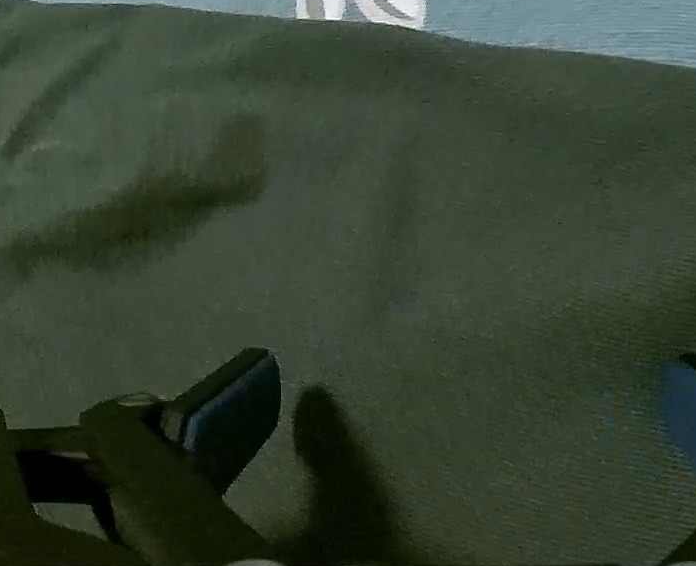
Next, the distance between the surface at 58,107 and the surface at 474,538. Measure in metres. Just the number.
0.209
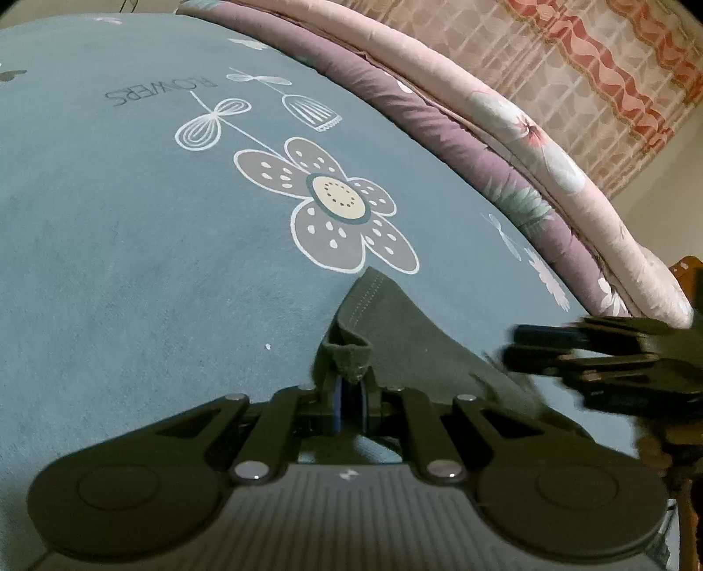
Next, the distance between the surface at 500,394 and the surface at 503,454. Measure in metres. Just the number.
0.166
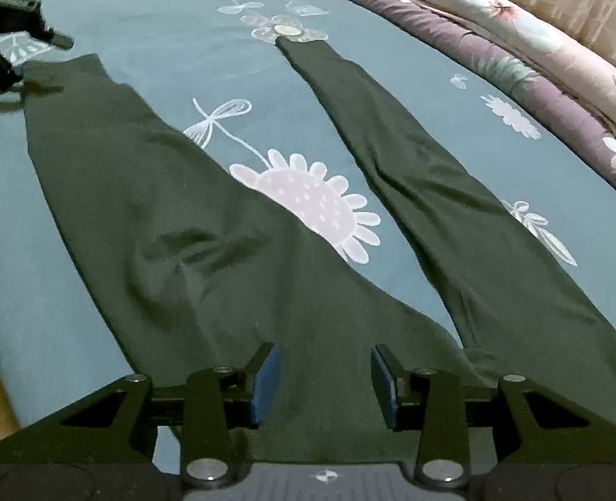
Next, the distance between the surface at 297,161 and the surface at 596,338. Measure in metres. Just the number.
0.357
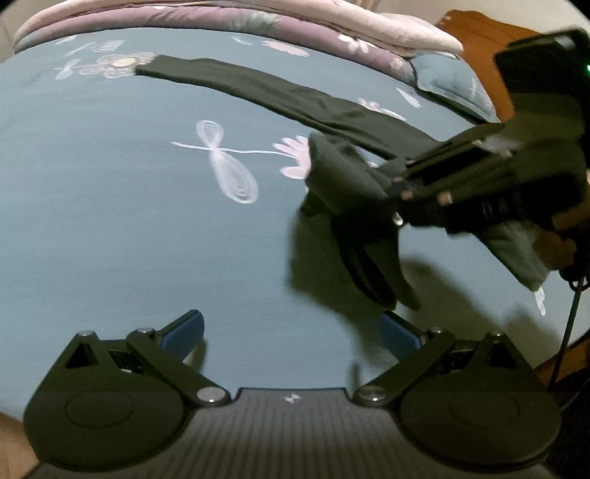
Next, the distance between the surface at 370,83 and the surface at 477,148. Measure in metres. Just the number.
0.646
